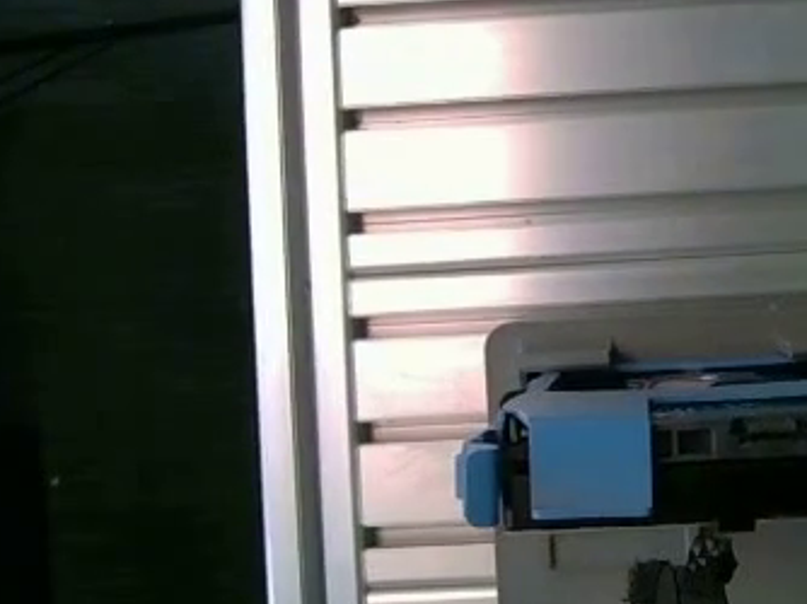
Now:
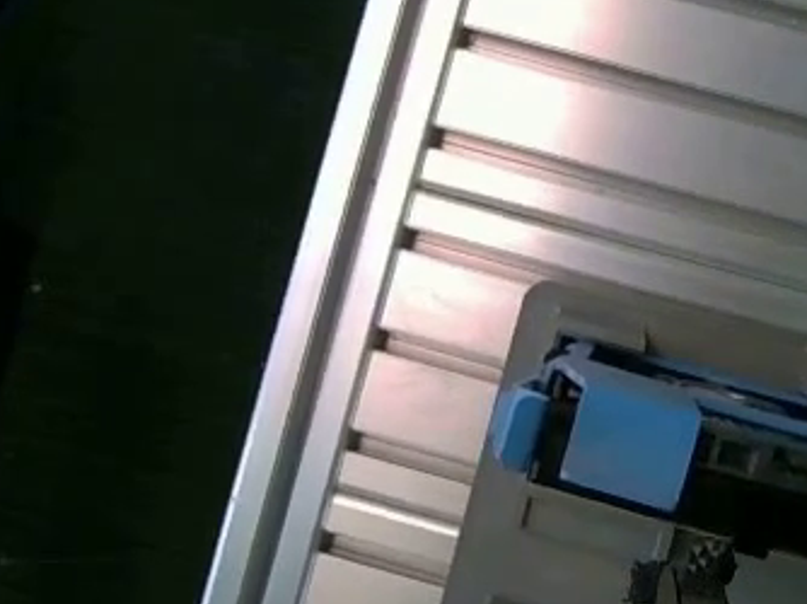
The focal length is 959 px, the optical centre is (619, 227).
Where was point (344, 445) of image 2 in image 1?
[362, 544]
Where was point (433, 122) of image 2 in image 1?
[346, 208]
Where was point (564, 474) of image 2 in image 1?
[535, 514]
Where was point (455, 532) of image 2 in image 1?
[493, 593]
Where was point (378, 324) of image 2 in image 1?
[356, 419]
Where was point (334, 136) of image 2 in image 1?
[257, 252]
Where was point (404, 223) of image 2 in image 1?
[350, 313]
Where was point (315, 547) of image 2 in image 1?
out of view
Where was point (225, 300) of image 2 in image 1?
[240, 433]
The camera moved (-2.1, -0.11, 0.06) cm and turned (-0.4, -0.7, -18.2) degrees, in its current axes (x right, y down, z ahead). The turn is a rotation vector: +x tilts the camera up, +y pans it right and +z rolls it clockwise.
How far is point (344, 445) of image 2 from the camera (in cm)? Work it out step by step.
Same point in image 1: (362, 544)
Lens distortion: small
With the camera's turn undone = (362, 544) rotated by (0.4, 0.7, 18.2) degrees = (290, 442)
Parallax in x = 290 − 344 = -54 px
Pixels from centre = 290 − 619 = -329 px
Depth = (focal length × move right − pixels from centre × move ahead) / parallax = (959 × (-2.1) − (-329) × 0.06) / (-54) = (-2013.9 − (-19.74)) / (-54) = -1994.16 / (-54) = 36.9 cm
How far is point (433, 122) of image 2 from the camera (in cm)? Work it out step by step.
Same point in image 1: (346, 208)
Lens distortion: small
With the camera's turn undone = (346, 208) rotated by (0.4, 0.7, 18.2) degrees = (379, 119)
Parallax in x = 379 − 433 = -54 px
Pixels from centre = 379 − 619 = -240 px
Depth = (focal length × move right − pixels from centre × move ahead) / parallax = (959 × (-2.1) − (-240) × 0.06) / (-54) = (-2013.9 − (-14.4)) / (-54) = -1999.5 / (-54) = 37.0 cm
